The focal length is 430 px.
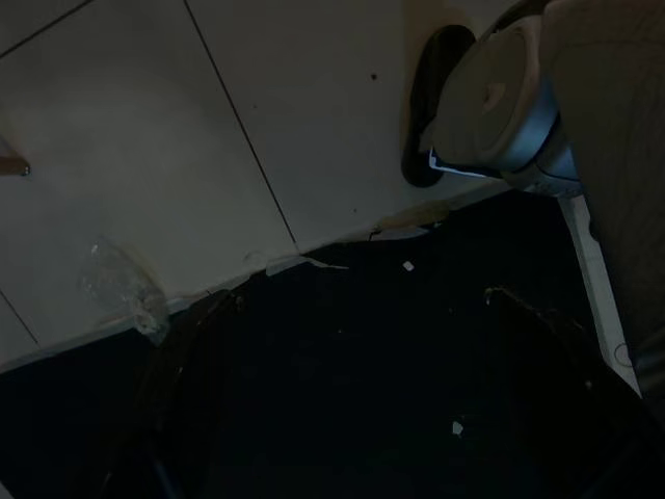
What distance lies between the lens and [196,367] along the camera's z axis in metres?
0.079

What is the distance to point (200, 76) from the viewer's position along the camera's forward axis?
23.01 inches

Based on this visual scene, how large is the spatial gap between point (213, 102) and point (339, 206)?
23.1 centimetres

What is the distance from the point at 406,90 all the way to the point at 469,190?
16.8 centimetres

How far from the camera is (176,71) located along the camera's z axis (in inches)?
23.06

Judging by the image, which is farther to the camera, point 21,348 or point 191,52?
point 21,348

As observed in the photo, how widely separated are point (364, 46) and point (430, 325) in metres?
0.421

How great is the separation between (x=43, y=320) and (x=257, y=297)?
40.7 centimetres

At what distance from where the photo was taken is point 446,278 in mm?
661

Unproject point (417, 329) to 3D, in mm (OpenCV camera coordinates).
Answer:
(127, 124, 678)

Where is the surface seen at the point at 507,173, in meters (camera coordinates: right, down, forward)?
(0.099, -0.046, 0.247)

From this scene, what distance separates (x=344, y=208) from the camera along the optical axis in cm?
63.4

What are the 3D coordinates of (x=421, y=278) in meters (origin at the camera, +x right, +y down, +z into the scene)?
(0.131, 0.042, 0.666)

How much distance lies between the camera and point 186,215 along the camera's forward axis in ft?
2.177

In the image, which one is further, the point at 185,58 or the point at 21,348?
the point at 21,348

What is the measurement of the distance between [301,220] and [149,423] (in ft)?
1.955

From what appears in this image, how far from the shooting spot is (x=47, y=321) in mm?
764

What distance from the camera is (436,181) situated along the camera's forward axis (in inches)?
24.20

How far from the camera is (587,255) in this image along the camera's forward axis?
601mm

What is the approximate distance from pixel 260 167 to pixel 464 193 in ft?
0.996
